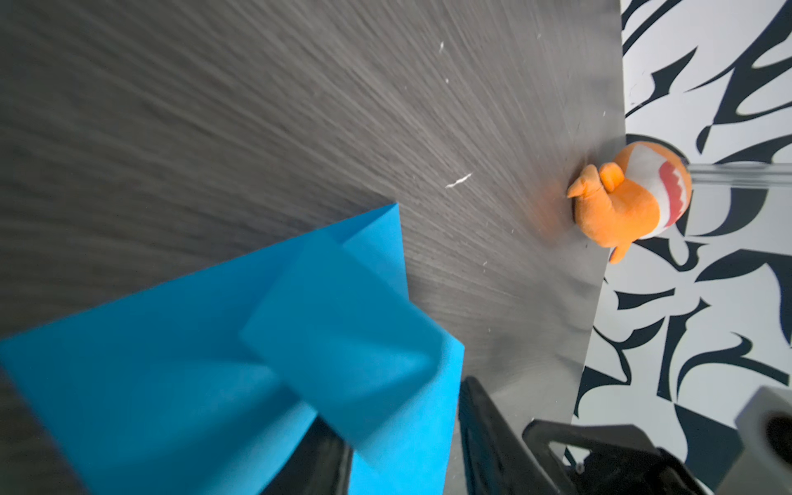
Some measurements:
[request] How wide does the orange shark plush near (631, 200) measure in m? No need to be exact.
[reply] I'd say 0.11 m.
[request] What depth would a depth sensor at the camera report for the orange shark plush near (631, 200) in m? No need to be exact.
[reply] 0.33 m from the camera.
